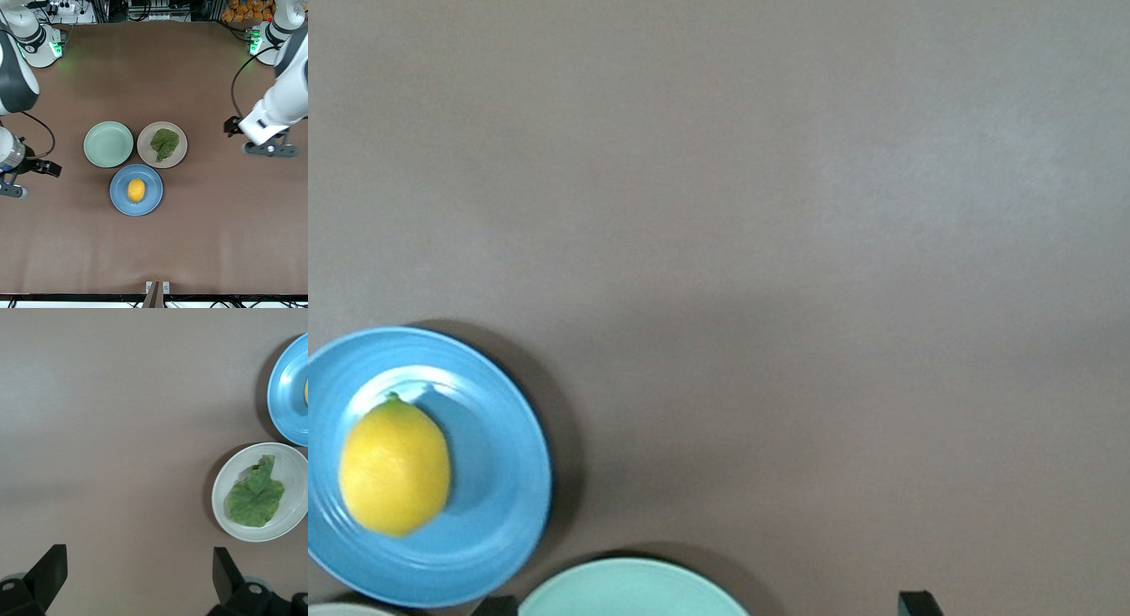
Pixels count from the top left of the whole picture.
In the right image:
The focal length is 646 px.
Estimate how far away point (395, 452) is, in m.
0.394
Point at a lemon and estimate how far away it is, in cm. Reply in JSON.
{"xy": [395, 467], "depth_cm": 39.3}
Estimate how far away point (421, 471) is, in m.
0.403
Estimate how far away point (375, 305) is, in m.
0.439
